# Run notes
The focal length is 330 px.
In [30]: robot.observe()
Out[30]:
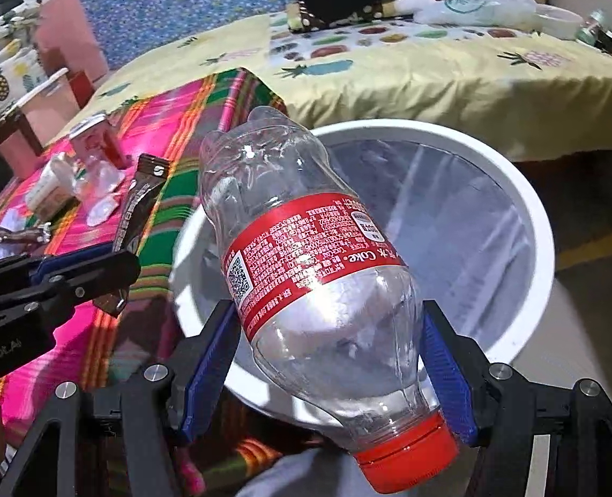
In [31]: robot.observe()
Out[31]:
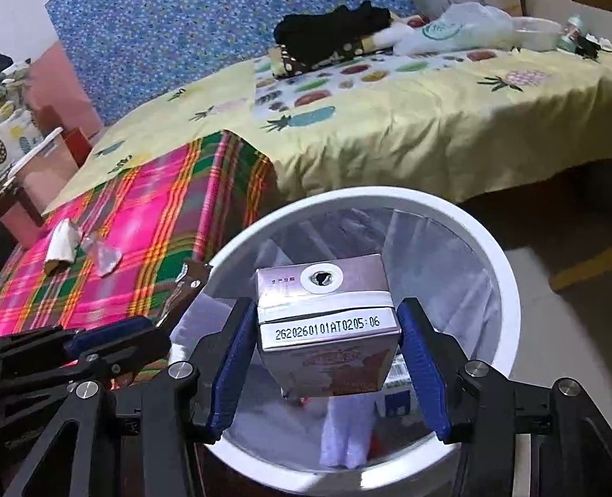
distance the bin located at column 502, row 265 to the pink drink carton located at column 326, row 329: 5.5 inches
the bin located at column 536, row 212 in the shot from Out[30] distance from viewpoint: 6.5 inches
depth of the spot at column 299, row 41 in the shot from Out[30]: 32.3 inches
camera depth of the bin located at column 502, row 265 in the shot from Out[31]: 7.2 inches
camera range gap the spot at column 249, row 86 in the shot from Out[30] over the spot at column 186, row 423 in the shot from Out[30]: 15.4 inches
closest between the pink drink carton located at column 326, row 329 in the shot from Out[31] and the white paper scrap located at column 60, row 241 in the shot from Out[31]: the pink drink carton
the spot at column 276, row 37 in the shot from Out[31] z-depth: 41.5 inches
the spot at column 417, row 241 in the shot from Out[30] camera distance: 12.3 inches
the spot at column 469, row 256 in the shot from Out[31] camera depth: 8.7 inches
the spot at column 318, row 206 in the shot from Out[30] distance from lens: 4.0 inches
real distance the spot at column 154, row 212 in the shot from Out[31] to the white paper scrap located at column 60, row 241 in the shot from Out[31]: 6.6 inches
